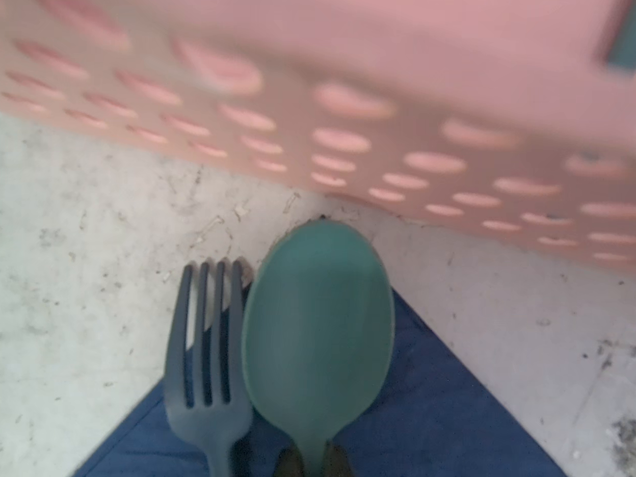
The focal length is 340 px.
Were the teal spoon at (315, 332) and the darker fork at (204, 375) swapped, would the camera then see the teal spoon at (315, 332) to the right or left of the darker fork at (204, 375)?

Left

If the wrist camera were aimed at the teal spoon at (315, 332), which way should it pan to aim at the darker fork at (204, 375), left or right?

Left

